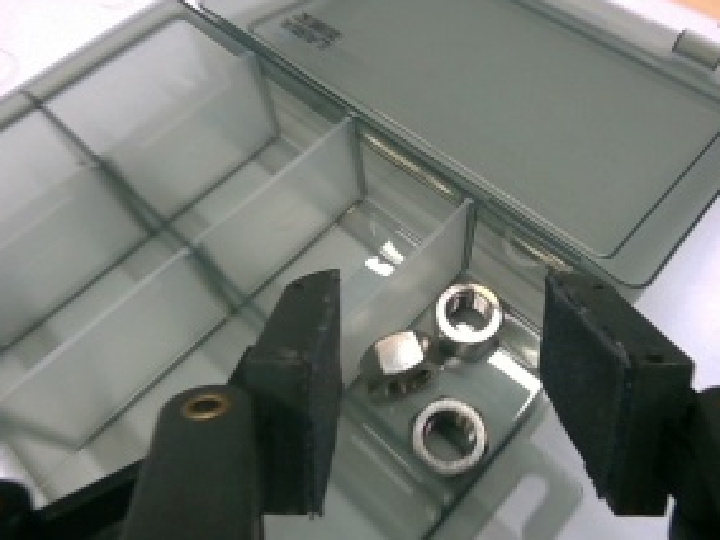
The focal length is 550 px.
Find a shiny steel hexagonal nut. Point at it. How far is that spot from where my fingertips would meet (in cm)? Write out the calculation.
Where the fingertips would meet: pixel (440, 312), depth ≈ 11.2 cm
Shiny steel hexagonal nut: pixel (399, 368), depth ≈ 16.1 cm
Forward = object depth - fingertip depth = 16.1 - 11.2 = 4.9 cm
Right of the fingertips ≈ -0.8 cm
Down from the fingertips ≈ 1.9 cm
Straight-line distance = √(forward² + right² + down²) = √(4.9² + (-0.8)² + 1.9²) = 5.3 cm
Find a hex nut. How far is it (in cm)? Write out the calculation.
Location: (467, 305)
Edges: (469, 285), (469, 358)
Size in pixels = 358 - 285 = 73 px
Actual size ≈ 2.3 cm
Distance = focal length · actual size / size in pixels = 550 · 2.3 / 73 = 17.3 cm
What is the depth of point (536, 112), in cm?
21.6
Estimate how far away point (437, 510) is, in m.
0.15
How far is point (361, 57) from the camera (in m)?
0.24
